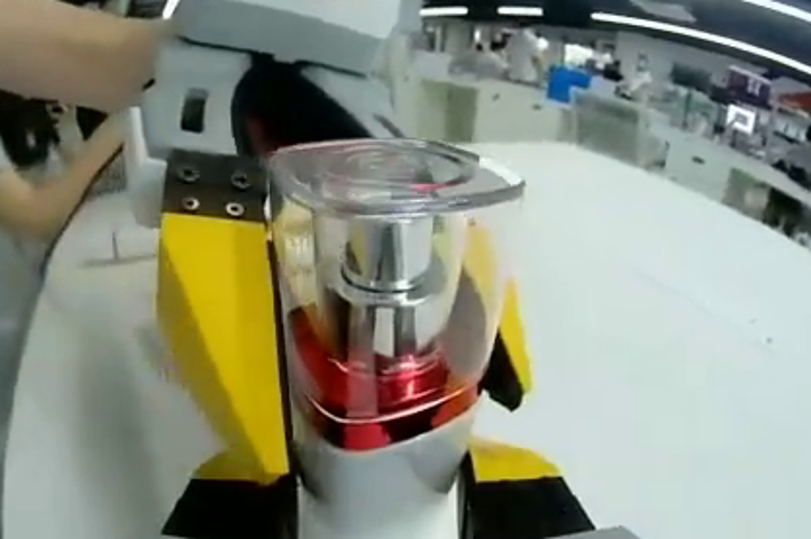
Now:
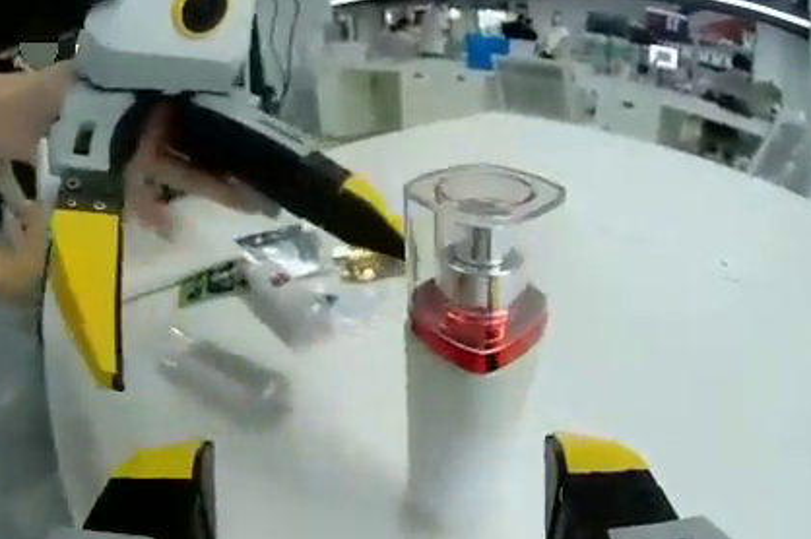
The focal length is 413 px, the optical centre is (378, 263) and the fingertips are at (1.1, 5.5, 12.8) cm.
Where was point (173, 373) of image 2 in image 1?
[147, 344]
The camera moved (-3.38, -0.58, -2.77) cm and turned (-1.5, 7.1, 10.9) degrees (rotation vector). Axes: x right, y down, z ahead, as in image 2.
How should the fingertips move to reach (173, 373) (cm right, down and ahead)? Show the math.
In image 1: (147, 344)
Lens distortion: significant, but it mostly cancels in the depth
Corrected for the turn = (147, 344) rotated by (1.5, -7.1, -10.9) degrees = (97, 389)
Disparity in x = 97 − 173 = -76 px
Pixels from centre = 97 − 378 = -281 px
Depth = (focal length × move right − pixels from centre × move ahead) / disparity = (413 × (-3.38) − (-281) × (-2.77)) / (-76) = (-1395.94 − 778.37) / (-76) = -2174.31 / (-76) = 28.6 cm
Right of the camera ≈ -15.9 cm
Down from the camera ≈ 8.6 cm
Offset = (right, down, depth) − fingertips = (-15.9, 8.6, 28.6) − (1.1, 5.5, 12.8) = (-17.0, 3.1, 15.8) cm
Between the fingers? no
